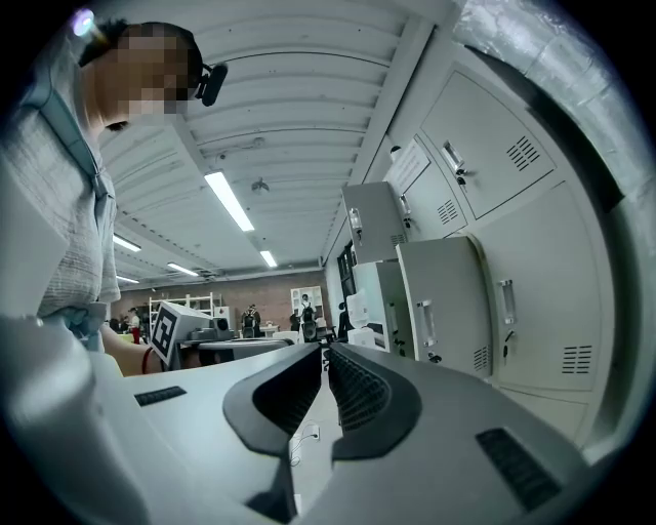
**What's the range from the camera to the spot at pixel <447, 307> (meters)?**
0.31

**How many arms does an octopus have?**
An octopus has eight arms.

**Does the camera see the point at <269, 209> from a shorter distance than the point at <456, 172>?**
Nope

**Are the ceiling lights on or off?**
On

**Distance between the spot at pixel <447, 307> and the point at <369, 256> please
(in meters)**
0.39

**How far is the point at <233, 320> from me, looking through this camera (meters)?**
4.39

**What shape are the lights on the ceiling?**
Long, thin rectangles

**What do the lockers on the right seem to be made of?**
Painted metal

